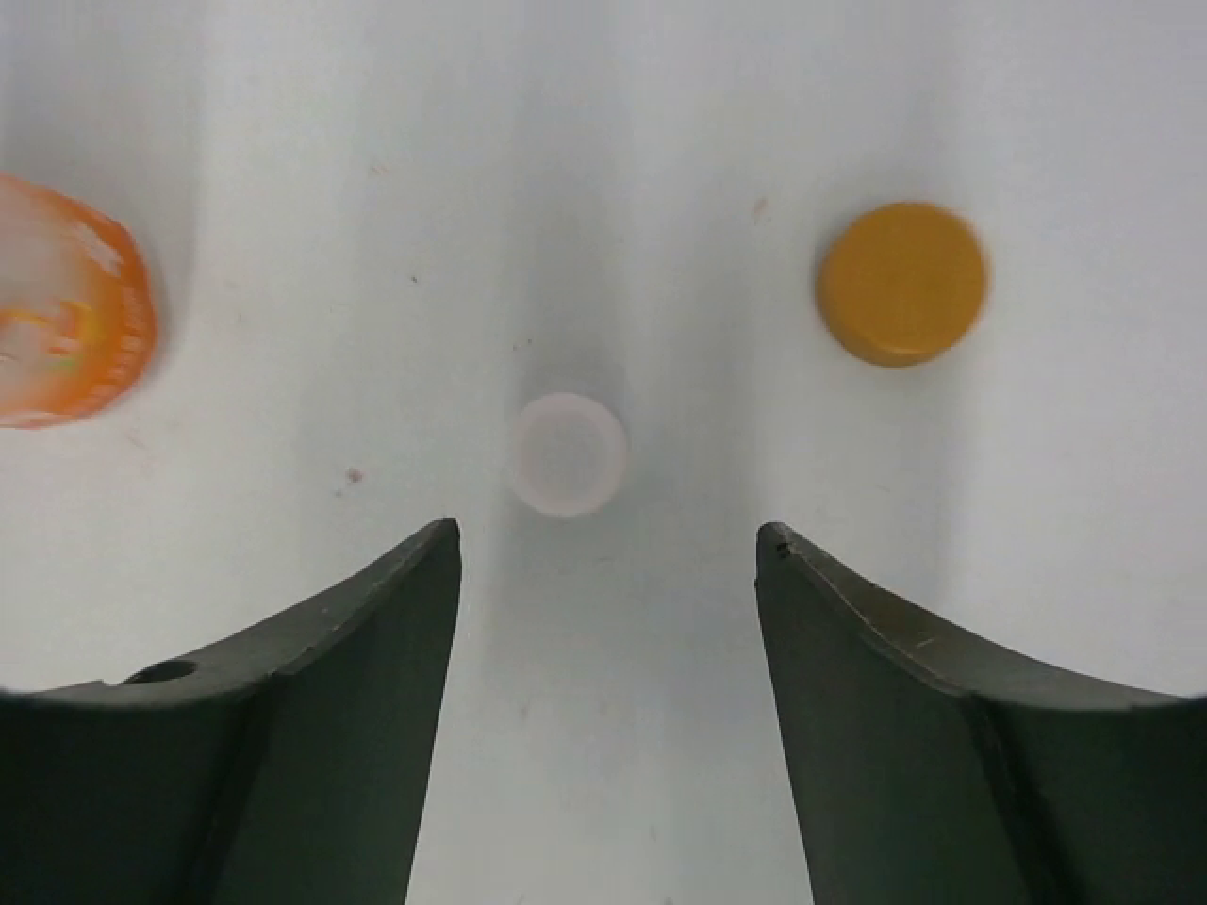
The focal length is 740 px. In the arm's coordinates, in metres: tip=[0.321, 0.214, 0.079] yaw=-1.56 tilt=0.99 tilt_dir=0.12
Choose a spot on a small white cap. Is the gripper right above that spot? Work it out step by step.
Small white cap: at (568, 442)
Spot straight below the gripper: (639, 536)
Offset right in the image ≈ -0.019 m
Offset up in the image ≈ 0.025 m
Image right, in the arm's axes = (cos(yaw), sin(yaw)) = (cos(-1.56), sin(-1.56)) = (0.011, -1.000)
Image up, in the arm's axes = (-sin(yaw), cos(yaw)) = (1.000, 0.011)
Move = offset right · image right + offset up · image up = -0.019 · (0.011, -1.000) + 0.025 · (1.000, 0.011) = (0.025, 0.019) m
Target = tip + move = (0.321, 0.214) + (0.025, 0.019) = (0.346, 0.233) m
Distance to move = √(0.025² + 0.019²) = 0.031 m
Lined up (within 0.02 m)? 0.031 ≥ 0.02, so no
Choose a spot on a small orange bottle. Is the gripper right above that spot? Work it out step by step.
Small orange bottle: at (78, 312)
Spot straight below the gripper: (639, 536)
Offset right in the image ≈ -0.132 m
Offset up in the image ≈ 0.055 m
Image right, in the arm's axes = (cos(yaw), sin(yaw)) = (cos(-1.56), sin(-1.56)) = (0.011, -1.000)
Image up, in the arm's axes = (-sin(yaw), cos(yaw)) = (1.000, 0.011)
Move = offset right · image right + offset up · image up = -0.132 · (0.011, -1.000) + 0.055 · (1.000, 0.011) = (0.054, 0.133) m
Target = tip + move = (0.321, 0.214) + (0.054, 0.133) = (0.375, 0.347) m
Distance to move = √(0.054² + 0.133²) = 0.144 m
Lined up (within 0.02 m)? 0.144 ≥ 0.02, so no
